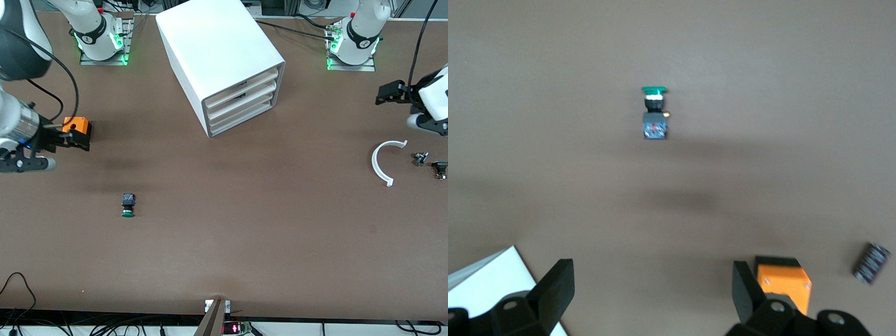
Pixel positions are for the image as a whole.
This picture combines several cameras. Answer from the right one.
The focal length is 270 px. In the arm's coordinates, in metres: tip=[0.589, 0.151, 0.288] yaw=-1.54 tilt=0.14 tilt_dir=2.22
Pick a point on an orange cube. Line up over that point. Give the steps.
Orange cube: pixel (784, 279)
Spot straight below the gripper: (684, 170)
Gap right in the image ≈ 0.153 m
Gap up in the image ≈ -0.155 m
Image right, in the arm's axes = (cos(yaw), sin(yaw)) = (cos(-1.54), sin(-1.54)) = (0.031, -1.000)
Image up, in the arm's axes = (-sin(yaw), cos(yaw)) = (1.000, 0.031)
Move = gap right × image right + gap up × image up = 0.153 × (0.031, -1.000) + (-0.155) × (1.000, 0.031) = (-0.150, -0.158) m
Target = tip + move = (0.589, 0.151) + (-0.150, -0.158) = (0.439, -0.007) m
Distance to move = √((-0.150)² + (-0.158)²) = 0.218 m
Lined up before the move (within 0.02 m)? 0.218 ≥ 0.02, so no
